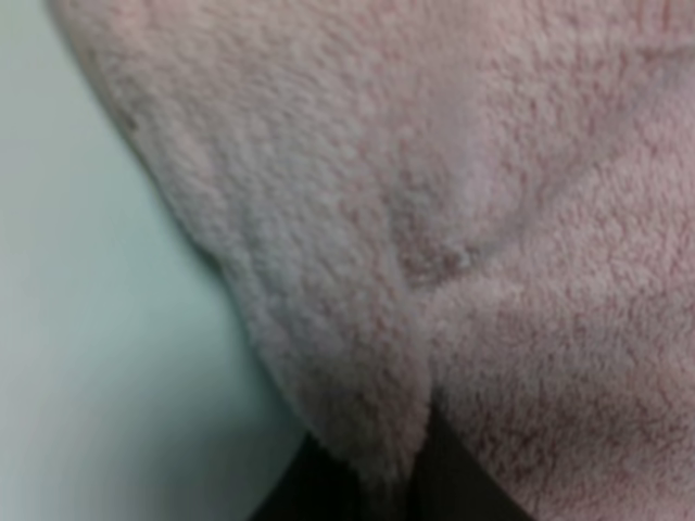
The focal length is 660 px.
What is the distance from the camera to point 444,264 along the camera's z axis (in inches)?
3.97

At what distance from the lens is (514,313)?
10.3cm

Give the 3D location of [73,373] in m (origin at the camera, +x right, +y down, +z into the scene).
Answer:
(-0.047, 0.019, 0.113)

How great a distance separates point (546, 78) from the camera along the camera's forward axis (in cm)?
9.9

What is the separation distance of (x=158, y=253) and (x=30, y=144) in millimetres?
25

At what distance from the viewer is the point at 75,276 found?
0.11 metres

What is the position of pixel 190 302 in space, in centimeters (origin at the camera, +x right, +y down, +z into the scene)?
(-2.6, 0.7, 11.0)

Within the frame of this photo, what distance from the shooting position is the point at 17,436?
11.6cm

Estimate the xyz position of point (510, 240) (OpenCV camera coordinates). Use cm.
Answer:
(2.5, -0.3, 10.2)

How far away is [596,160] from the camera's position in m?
0.10

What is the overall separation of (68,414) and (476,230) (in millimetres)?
76

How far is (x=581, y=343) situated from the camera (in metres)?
0.10

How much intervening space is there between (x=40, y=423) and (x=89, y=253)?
0.03 metres

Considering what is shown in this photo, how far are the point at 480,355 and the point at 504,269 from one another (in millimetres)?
14

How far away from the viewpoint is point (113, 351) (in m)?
0.11

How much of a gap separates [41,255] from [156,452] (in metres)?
0.04

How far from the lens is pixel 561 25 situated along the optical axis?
99mm
